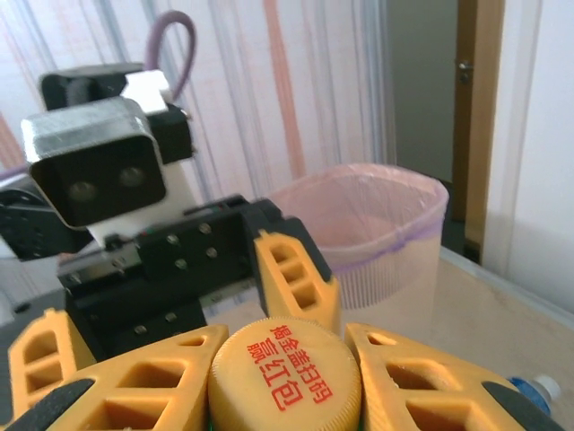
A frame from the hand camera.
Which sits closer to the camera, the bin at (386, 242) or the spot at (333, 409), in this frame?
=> The spot at (333, 409) is closer to the camera.
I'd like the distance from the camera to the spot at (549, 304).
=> 66.3 cm or so.
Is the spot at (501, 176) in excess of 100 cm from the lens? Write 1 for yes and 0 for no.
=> 0
